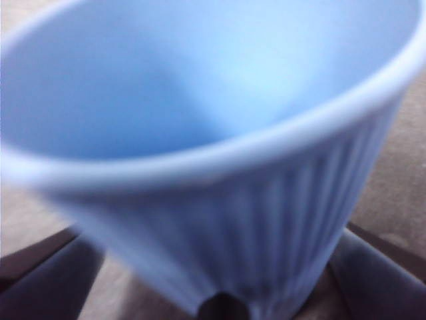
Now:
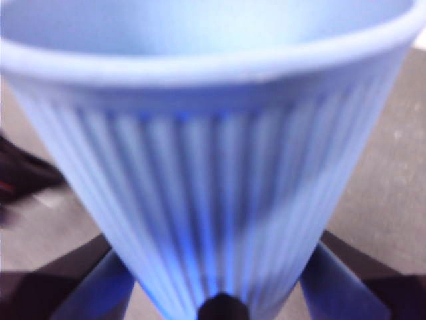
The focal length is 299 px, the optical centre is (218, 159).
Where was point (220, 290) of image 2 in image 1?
moved
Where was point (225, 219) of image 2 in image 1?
moved
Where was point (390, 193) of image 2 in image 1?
out of view
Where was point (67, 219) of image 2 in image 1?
out of view
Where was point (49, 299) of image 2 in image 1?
on the gripper
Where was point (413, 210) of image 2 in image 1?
out of view
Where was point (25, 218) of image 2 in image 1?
out of view
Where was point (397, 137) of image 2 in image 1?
out of view
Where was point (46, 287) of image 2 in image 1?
on the gripper
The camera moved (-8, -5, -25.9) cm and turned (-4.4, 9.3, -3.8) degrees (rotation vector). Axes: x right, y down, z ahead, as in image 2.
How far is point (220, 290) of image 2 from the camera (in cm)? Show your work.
In image 1: it moved, so can't triangulate
Estimated depth ~ 7.6 cm
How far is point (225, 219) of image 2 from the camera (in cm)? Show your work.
In image 1: it moved, so can't triangulate
Estimated depth ~ 6.3 cm
